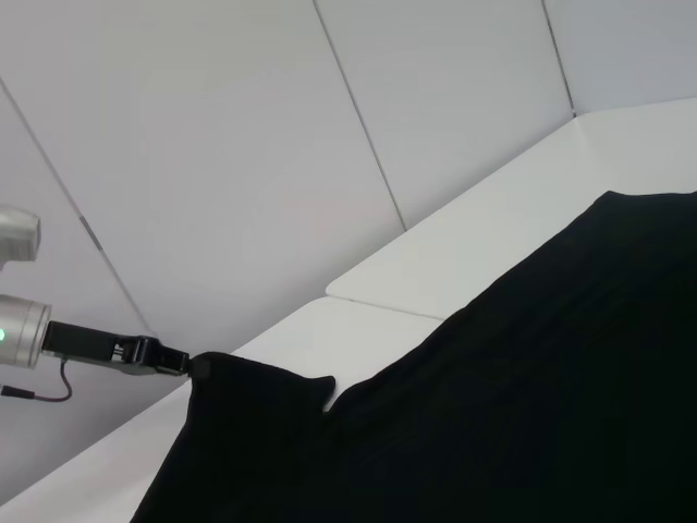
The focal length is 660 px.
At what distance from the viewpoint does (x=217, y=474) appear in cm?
57.4

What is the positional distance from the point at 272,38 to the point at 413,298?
1.267 feet

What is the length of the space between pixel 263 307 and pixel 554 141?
53.9cm

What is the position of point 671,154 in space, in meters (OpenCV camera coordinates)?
(0.386, -0.133, 0.813)

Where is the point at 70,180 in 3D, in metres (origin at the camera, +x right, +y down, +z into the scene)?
(-0.330, -0.096, 0.770)

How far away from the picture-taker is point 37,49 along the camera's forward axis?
733 millimetres

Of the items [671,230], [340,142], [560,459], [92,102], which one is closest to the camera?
[560,459]

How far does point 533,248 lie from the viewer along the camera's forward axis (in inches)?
28.81

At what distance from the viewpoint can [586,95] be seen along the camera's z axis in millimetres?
1089

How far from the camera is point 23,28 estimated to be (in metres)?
0.724

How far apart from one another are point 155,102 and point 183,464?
43.4 centimetres

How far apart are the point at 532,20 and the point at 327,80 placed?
37.6 cm

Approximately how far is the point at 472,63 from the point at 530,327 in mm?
560

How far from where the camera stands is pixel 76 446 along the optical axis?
0.802 meters

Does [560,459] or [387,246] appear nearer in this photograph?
[560,459]

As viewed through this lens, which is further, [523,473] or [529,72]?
[529,72]

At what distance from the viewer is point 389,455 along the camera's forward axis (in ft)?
1.642

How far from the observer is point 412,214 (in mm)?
1001

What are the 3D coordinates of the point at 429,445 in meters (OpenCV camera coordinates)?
(0.055, 0.135, 0.492)

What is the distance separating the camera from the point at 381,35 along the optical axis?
36.60 inches

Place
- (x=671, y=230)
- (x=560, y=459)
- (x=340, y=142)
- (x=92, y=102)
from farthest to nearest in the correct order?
(x=340, y=142), (x=92, y=102), (x=671, y=230), (x=560, y=459)

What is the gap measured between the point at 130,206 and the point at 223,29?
9.72 inches

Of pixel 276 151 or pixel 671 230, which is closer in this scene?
pixel 671 230
